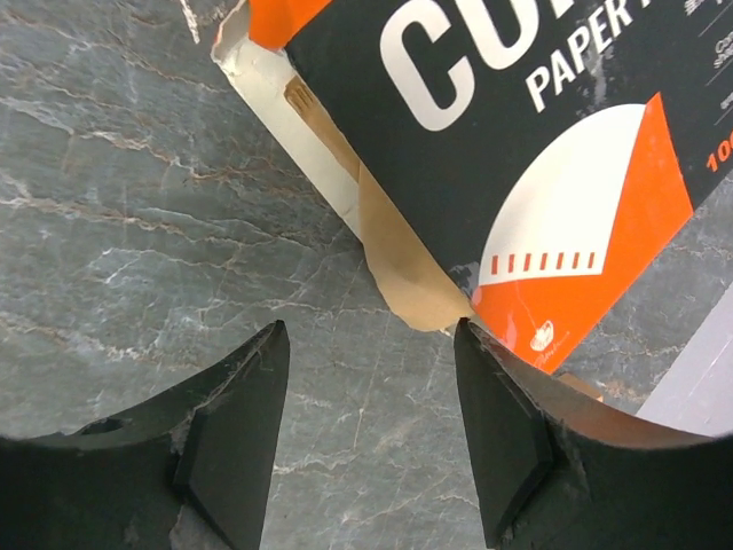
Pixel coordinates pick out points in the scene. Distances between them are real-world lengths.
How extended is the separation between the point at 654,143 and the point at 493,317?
0.244ft

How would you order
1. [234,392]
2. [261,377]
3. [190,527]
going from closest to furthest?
[190,527] < [234,392] < [261,377]

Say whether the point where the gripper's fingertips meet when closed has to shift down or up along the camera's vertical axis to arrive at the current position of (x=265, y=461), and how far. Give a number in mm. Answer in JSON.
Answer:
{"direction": "down", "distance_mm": 27}

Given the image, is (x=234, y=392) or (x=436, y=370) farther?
(x=436, y=370)

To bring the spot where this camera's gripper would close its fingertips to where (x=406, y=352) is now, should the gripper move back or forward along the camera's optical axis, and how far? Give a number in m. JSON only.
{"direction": "forward", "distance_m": 0.062}

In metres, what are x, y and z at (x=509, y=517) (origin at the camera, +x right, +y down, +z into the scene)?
(0.027, 0.046, 0.092)

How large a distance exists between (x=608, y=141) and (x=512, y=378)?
0.083 meters

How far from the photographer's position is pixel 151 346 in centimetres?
15.9

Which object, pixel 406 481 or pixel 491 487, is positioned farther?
pixel 406 481

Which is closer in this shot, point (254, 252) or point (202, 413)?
point (202, 413)

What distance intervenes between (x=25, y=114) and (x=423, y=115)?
0.321 ft

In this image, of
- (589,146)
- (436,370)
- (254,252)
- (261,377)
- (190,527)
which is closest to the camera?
(190,527)

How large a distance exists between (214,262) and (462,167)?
0.085 metres

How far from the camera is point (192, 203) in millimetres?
149

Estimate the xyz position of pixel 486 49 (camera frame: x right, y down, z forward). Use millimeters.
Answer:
(27, -51, 110)

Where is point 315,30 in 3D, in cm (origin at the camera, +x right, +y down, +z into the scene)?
(-0.9, -4.5, 9.2)

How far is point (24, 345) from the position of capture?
14.1 centimetres

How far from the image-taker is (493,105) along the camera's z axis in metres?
0.116

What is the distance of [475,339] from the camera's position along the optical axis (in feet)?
0.415

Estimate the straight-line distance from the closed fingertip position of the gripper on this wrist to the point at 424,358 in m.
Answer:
0.075

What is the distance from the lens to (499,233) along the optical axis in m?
0.132

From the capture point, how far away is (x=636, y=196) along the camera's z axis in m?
0.154

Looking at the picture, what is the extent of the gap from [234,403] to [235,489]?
16 mm

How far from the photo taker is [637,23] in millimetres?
129

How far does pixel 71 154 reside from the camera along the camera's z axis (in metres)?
0.130

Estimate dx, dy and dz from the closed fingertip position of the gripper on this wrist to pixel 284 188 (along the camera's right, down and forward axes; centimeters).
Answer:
(-2.8, -4.5, 1.1)

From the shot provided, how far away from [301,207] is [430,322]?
0.232ft
